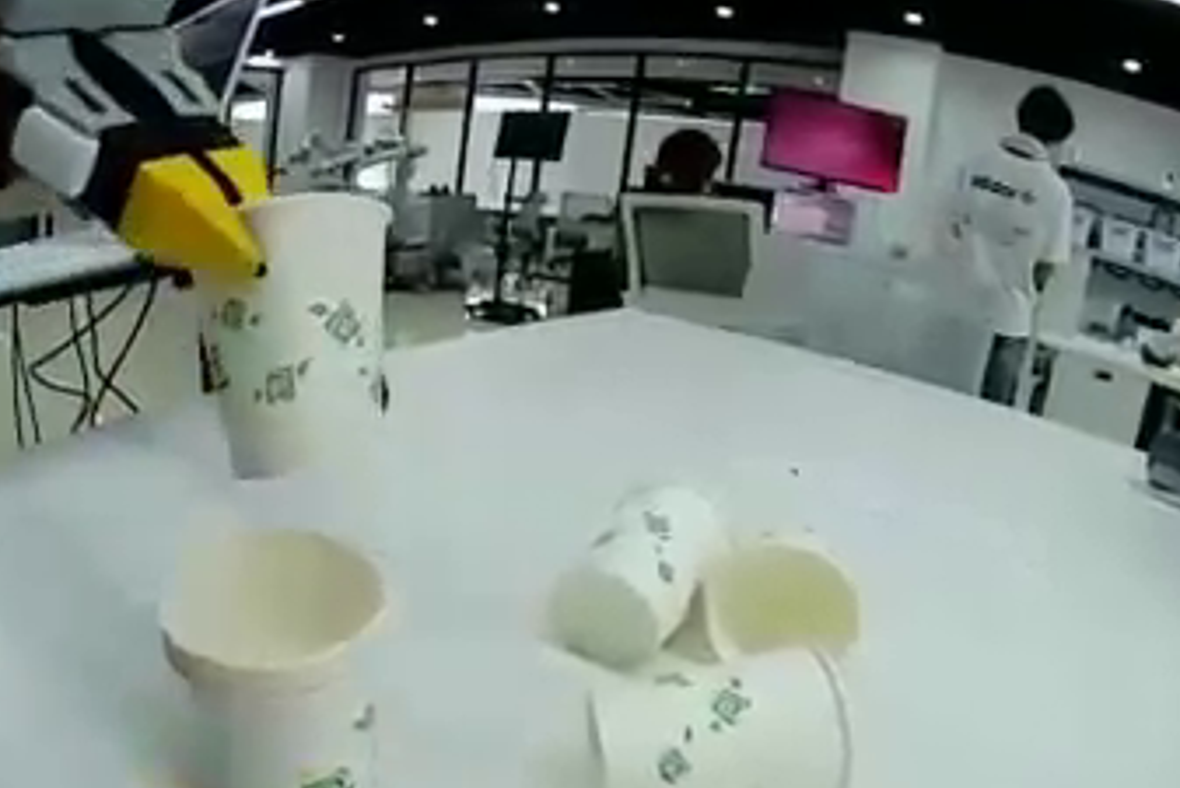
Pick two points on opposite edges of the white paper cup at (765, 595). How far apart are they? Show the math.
Physical size ~ 7.4 cm
Endpoints: (700, 600), (854, 590)
Size in pixels = sqrt((854 - 700)**2 + (600 - 590)**2) = 154 px
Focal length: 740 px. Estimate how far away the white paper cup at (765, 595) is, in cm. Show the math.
Depth = focal length * physical size / size in pixels = 740 * 7.4 / 154 = 35.6 cm
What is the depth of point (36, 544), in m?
0.352
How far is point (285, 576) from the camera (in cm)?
23.4
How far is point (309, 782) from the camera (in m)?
0.207
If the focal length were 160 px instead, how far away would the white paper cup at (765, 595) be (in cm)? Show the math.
Depth = focal length * physical size / size in pixels = 160 * 7.4 / 154 = 7.7 cm
